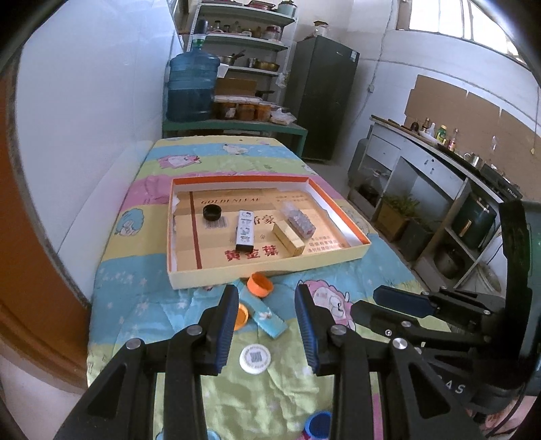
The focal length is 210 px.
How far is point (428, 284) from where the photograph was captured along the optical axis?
1.010m

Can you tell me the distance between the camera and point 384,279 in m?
0.299

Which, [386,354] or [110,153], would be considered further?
[110,153]

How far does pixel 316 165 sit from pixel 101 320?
94.30 inches

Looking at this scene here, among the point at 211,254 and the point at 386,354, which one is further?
the point at 211,254

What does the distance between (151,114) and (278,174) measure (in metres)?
0.520

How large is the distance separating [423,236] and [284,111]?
1.157 meters

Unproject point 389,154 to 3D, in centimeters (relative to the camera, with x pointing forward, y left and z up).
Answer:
(119.9, -85.8, 57.6)

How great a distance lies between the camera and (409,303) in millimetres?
138

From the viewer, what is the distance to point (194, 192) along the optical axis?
0.385 m

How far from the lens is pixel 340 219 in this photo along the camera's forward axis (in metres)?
0.375

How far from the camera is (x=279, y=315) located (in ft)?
0.741

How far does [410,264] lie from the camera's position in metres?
1.160

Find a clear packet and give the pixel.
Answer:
[299,220]

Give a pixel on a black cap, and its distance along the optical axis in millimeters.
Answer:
(212, 213), 322 millimeters

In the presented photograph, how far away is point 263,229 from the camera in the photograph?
1.092 ft

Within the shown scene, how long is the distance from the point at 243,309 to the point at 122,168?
37.3 centimetres

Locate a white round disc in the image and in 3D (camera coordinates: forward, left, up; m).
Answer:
[256, 359], at (0.173, 0.011, -0.117)

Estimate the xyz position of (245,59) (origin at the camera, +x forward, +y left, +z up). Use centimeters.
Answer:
(161.8, 23.4, 189.7)

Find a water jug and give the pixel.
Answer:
[191,89]

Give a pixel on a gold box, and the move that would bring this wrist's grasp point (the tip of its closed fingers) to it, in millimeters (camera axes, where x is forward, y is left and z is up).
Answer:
[288,238], offset (174, -30, 31)

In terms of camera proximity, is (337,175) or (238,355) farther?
(337,175)

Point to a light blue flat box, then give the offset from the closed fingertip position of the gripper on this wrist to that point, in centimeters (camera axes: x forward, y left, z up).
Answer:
(263, 313), offset (8.4, 0.4, -4.9)
